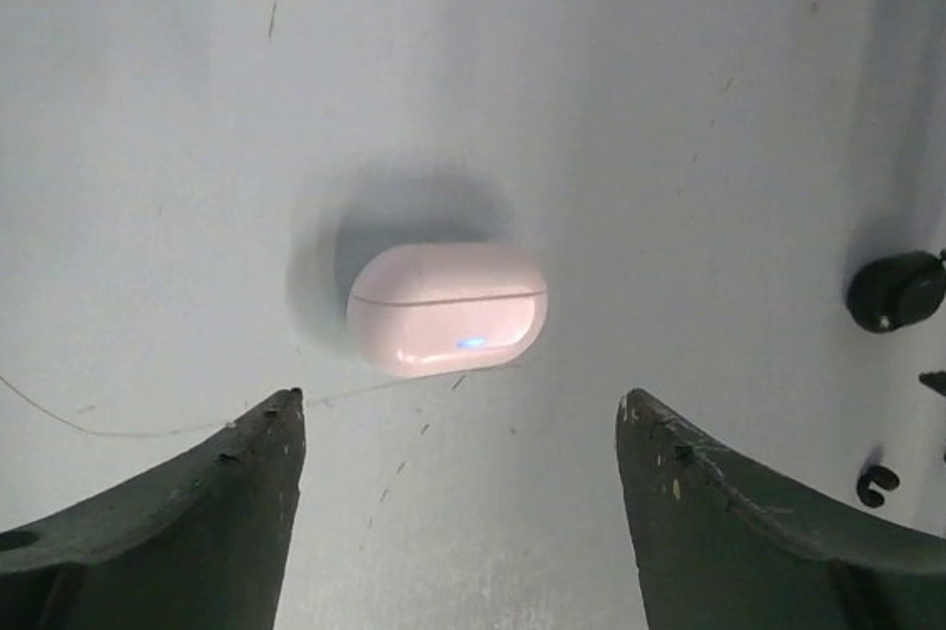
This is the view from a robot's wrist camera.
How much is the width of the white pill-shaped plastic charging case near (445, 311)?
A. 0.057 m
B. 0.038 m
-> B
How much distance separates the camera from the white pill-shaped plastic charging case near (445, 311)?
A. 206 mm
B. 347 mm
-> A
